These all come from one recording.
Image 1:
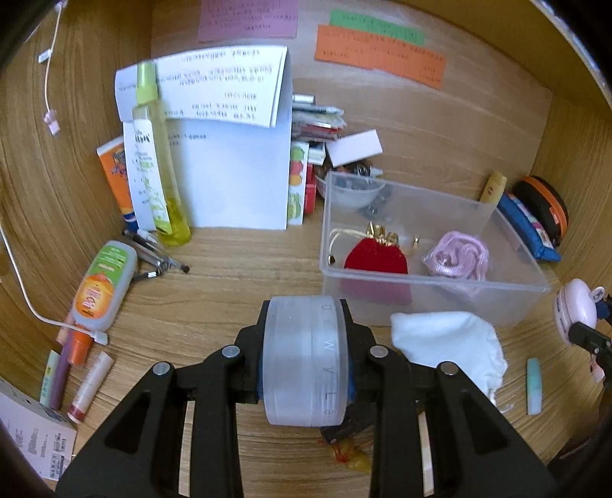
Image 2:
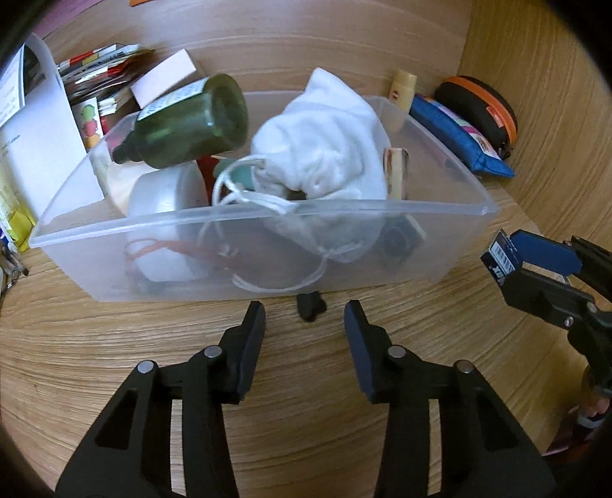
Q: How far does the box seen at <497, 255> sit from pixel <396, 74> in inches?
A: 12.6 inches.
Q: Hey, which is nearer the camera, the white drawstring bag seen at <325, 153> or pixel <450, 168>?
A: The white drawstring bag seen at <325, 153>.
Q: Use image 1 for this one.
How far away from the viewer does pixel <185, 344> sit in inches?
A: 6.8 inches.
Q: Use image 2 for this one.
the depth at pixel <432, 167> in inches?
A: 5.6 inches.
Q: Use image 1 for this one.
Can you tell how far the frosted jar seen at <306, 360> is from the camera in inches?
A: 2.8 inches.
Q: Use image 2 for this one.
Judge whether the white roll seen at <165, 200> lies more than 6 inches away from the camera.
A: No.
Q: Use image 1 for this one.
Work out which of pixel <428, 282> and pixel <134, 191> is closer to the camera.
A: Pixel <428, 282>.
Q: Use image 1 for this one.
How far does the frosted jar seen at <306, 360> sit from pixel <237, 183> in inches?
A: 9.1 inches.
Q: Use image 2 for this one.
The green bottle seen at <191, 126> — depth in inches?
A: 3.3 inches.
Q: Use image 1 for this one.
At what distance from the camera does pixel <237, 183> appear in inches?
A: 10.2 inches.
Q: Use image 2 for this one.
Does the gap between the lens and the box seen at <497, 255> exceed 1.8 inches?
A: Yes.
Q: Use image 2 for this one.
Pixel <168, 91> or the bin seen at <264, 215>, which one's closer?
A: The bin seen at <264, 215>.
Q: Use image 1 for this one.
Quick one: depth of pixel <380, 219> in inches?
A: 12.4 inches.
